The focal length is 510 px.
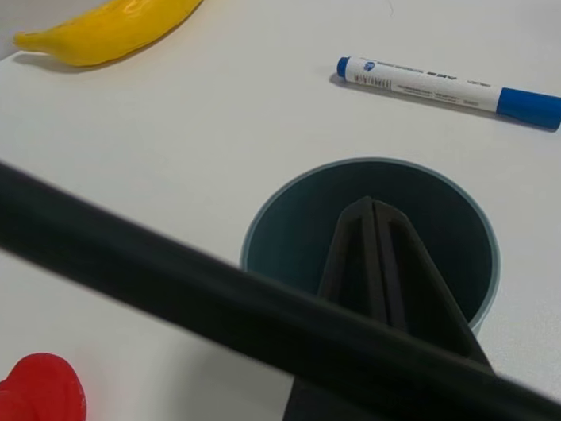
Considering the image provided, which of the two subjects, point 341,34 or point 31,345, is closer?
point 31,345

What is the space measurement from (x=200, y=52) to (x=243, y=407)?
267 mm

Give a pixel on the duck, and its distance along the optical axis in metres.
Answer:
[21, 419], 0.206 metres

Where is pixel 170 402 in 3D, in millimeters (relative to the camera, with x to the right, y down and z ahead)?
(-49, 87, 233)

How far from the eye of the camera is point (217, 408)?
228 mm

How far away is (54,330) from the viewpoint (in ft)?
0.879

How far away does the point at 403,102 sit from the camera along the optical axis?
325mm

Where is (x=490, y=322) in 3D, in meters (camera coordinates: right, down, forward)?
(0.098, 0.052, 0.227)

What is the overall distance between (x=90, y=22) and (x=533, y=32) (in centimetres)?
31.4

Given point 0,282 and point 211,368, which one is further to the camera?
point 0,282

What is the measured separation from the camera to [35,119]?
0.377 metres

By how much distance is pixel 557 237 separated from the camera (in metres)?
0.246

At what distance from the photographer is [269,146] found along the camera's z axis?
1.054 feet

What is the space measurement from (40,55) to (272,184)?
246mm

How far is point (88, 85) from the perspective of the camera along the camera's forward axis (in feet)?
1.285

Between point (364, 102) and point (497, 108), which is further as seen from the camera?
point (364, 102)

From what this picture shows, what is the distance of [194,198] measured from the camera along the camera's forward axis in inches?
12.01

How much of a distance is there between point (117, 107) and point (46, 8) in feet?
0.421
